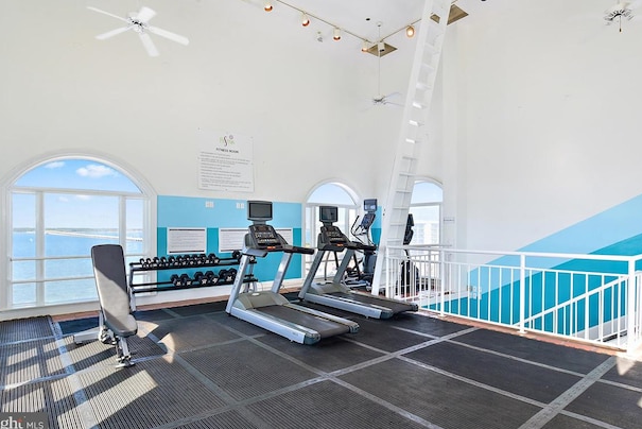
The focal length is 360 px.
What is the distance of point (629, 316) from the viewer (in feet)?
12.4

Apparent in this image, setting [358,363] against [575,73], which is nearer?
[358,363]

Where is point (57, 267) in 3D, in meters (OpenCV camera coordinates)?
(-4.31, 0.86, 5.78)

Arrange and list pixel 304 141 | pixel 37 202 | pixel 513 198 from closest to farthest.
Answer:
pixel 37 202 → pixel 513 198 → pixel 304 141

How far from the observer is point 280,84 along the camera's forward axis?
8278 mm

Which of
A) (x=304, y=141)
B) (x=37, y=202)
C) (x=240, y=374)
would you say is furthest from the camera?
(x=304, y=141)

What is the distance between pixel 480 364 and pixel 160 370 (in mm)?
3241

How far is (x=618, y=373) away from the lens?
11.4 feet

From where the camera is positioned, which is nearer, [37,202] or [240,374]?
[240,374]

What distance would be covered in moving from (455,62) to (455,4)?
1112 millimetres

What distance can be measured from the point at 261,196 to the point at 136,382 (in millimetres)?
5059

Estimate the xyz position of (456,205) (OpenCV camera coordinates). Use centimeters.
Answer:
(284, -19, 755)

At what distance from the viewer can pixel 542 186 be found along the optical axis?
688 cm

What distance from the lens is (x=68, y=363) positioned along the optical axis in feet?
12.1

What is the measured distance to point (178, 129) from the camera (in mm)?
6824

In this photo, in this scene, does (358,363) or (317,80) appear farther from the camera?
(317,80)

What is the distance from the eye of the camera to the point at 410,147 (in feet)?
23.1

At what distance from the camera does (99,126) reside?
19.6ft

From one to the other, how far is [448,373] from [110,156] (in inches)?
238

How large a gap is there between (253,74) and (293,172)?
233 centimetres

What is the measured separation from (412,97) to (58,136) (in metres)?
6.08

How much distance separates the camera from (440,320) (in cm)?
545

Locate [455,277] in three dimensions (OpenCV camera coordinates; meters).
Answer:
(2.81, 1.31, 7.54)
